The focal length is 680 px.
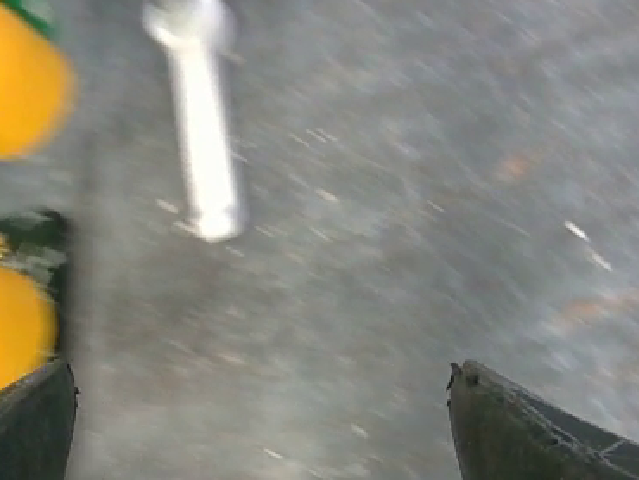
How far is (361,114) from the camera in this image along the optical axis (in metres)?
0.485

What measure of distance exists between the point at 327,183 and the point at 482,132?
107 mm

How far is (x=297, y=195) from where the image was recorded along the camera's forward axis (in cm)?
48.1

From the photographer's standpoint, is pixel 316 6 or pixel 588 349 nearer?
pixel 588 349

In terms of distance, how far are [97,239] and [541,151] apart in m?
0.330

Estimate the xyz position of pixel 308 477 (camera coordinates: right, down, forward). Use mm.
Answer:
(-7, 151, 418)

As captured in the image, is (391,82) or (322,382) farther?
(391,82)

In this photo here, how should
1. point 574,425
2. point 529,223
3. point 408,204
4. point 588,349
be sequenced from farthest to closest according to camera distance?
1. point 408,204
2. point 529,223
3. point 588,349
4. point 574,425

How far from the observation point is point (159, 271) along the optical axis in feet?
1.633

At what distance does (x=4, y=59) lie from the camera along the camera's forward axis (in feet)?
1.249

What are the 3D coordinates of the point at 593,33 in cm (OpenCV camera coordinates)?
(17.2, -12.9, 45.2)

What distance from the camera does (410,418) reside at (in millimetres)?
411

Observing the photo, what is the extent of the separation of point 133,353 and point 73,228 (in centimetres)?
12.3

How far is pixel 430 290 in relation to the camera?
432 millimetres

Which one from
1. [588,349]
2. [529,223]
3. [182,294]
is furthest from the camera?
[182,294]

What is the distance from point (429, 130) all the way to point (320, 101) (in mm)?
84

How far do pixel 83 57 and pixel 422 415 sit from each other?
41.6 centimetres

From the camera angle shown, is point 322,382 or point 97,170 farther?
point 97,170

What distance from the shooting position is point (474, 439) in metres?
0.132

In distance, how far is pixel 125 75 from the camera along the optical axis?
0.566 metres

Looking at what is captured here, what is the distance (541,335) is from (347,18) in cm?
26.8

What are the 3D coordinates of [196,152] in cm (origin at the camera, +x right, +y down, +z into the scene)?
(-9.1, -6.3, 49.5)

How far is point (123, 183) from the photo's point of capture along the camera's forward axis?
0.533 metres
